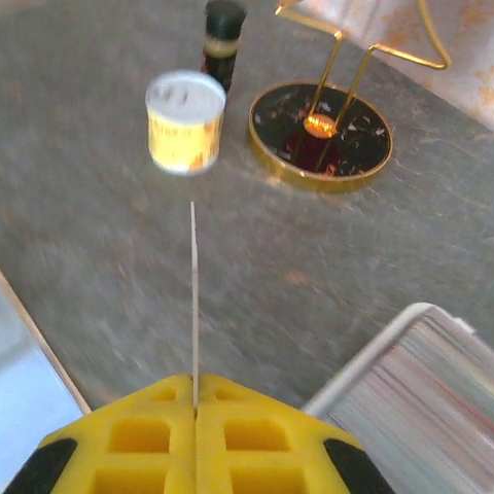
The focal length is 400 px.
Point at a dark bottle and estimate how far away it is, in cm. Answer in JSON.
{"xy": [225, 15], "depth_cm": 38.5}
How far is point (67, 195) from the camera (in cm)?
38.3
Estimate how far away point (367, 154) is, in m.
0.412
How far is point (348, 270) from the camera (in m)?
0.358
